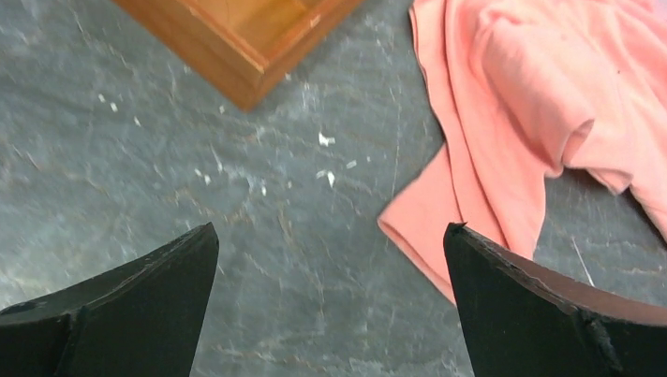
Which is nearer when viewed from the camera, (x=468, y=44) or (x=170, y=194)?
(x=170, y=194)

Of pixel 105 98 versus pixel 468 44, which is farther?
pixel 468 44

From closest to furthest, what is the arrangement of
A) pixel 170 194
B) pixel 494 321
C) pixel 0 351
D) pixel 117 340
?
1. pixel 0 351
2. pixel 117 340
3. pixel 494 321
4. pixel 170 194

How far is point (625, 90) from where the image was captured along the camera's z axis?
35.8 cm

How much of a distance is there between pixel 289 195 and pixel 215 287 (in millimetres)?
64

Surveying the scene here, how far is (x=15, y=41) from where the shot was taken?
0.662 feet

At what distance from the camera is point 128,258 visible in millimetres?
195

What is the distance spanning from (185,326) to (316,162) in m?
0.144

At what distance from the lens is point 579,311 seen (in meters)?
0.070

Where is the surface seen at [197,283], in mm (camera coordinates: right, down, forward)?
(-43, 30, 127)

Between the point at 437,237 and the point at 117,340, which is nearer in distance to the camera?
the point at 117,340

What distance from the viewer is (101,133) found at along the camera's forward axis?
0.205 meters

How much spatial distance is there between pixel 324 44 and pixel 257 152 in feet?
0.306

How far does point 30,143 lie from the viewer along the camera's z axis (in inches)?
7.59

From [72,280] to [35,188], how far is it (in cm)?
4.7

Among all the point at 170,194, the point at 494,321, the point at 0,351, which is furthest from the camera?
the point at 170,194

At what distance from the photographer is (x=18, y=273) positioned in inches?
7.00

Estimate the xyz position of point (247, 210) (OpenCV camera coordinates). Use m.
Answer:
(-0.047, 0.012, 0.223)

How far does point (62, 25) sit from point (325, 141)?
0.155 metres

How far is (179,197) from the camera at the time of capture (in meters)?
0.211

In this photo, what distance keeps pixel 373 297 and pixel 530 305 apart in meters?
0.158

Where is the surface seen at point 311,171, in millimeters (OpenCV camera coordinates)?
(-13, -10, 243)

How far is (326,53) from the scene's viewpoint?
0.885 ft
